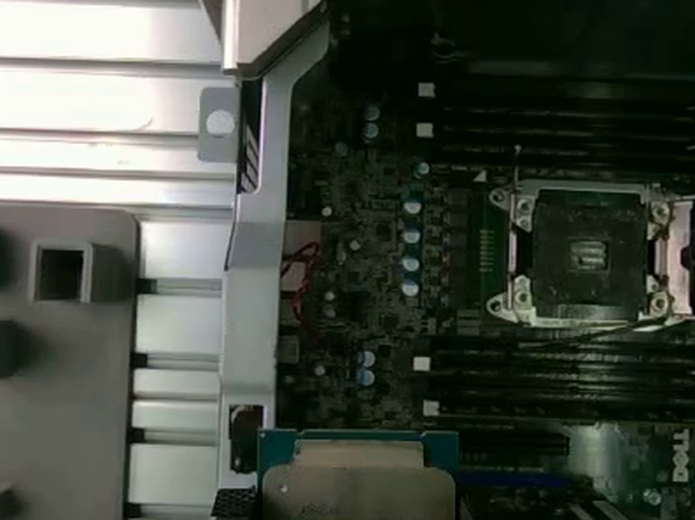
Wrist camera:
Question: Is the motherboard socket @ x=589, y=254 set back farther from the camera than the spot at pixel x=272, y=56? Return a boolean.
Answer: true

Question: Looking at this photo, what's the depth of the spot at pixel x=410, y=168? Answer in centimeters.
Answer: I'd say 35.7 cm.

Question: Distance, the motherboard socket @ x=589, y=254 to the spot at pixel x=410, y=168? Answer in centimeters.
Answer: They're about 10.1 cm apart.

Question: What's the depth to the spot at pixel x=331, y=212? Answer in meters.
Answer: Depth: 0.354 m.

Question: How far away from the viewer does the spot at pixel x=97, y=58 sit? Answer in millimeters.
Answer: Estimated at 374 mm.

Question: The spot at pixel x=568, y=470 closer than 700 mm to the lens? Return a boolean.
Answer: true

